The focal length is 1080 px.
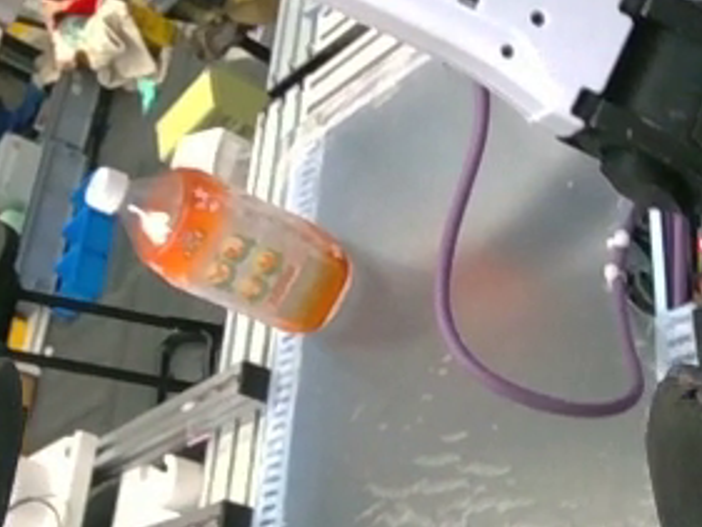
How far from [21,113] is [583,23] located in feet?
13.10

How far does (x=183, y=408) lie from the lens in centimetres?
93.3

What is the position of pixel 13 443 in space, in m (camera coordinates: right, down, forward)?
(-0.046, 0.024, 0.147)

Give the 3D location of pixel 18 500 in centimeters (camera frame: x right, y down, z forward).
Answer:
(-33.8, 24.2, 110.2)

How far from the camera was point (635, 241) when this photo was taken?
2.020ft

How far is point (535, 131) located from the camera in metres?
0.73

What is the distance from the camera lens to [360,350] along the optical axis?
2.602 ft

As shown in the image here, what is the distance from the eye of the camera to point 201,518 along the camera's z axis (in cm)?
83.7

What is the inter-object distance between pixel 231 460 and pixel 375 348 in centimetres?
18.5

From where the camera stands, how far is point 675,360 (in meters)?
0.56

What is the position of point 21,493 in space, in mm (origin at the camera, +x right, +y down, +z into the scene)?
(-337, 235, 1105)

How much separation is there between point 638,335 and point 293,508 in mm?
315

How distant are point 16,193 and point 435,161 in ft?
10.66

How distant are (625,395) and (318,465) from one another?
27.5cm

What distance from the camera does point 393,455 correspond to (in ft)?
2.36

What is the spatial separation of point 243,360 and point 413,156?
0.21 m

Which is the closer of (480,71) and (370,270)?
(480,71)

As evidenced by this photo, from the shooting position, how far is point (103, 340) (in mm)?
3269

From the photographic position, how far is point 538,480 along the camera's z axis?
2.000 ft
